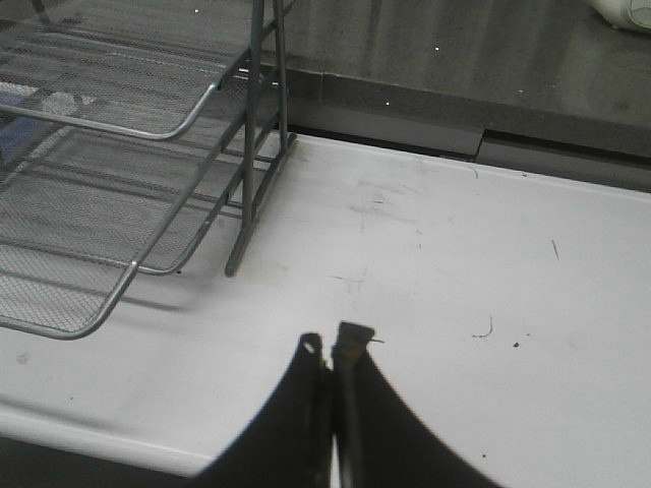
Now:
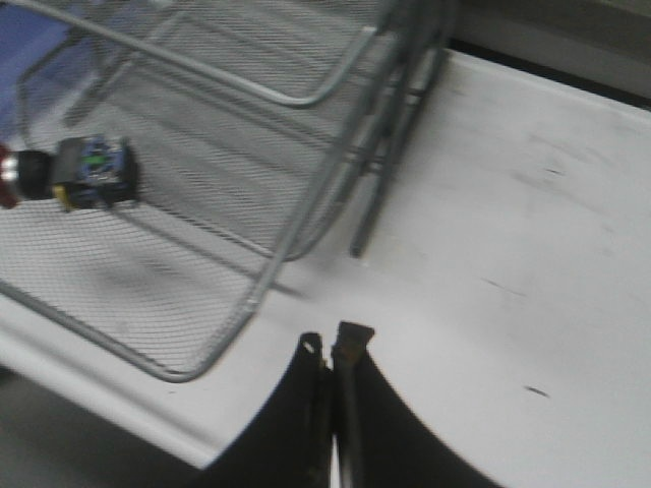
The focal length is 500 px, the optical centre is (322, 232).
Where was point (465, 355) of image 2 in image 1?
[323, 330]
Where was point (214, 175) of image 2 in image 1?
[103, 234]
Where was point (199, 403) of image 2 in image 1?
[99, 398]
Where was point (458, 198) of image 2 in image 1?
[309, 227]
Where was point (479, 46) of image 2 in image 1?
[315, 128]
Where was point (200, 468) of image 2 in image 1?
[103, 448]
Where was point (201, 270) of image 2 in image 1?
[96, 303]
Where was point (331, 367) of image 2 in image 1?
on the gripper
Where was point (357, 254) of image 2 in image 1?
[231, 274]
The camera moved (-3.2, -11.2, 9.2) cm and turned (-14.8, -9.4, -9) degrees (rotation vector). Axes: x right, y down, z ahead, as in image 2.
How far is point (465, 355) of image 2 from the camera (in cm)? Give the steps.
Same point in image 1: (323, 330)
Lens distortion: small
With the camera's turn undone = (323, 330) rotated by (14.8, 9.4, 9) degrees = (400, 206)
Parallax in y = 206 - 355 = -149 px
Pixels from centre = 206 - 232 = -26 px
Depth = (focal length * move down - pixels from centre * move ahead) / parallax = (500 * (-11.2) - (-26) * 9.2) / (-149) = (-5600 - (-239.2)) / (-149) = -5360.8 / (-149) = 36.0 cm
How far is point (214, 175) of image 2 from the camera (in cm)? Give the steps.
Same point in image 1: (103, 234)
Lens distortion: small
With the camera's turn undone = (103, 234) rotated by (14.8, 9.4, 9) degrees = (201, 78)
Parallax in y = 78 - 175 = -97 px
Pixels from centre = 78 - 232 = -154 px
Depth = (focal length * move down - pixels from centre * move ahead) / parallax = (500 * (-11.2) - (-154) * 9.2) / (-97) = (-5600 - (-1416.8)) / (-97) = -4183.2 / (-97) = 43.1 cm
